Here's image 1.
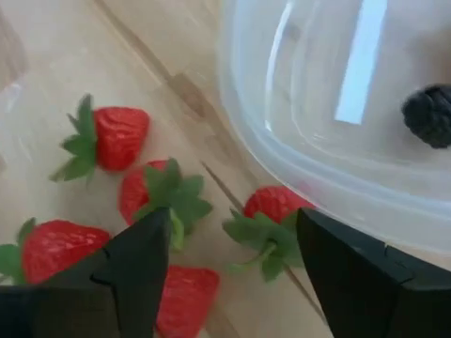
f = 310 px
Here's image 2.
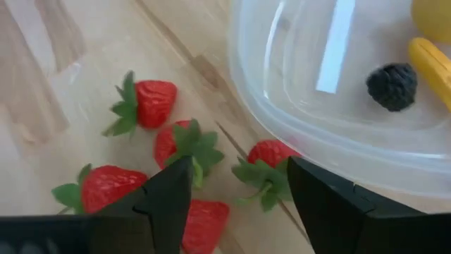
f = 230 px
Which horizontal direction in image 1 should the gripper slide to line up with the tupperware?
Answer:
Right
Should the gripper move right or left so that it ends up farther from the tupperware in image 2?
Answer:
Left
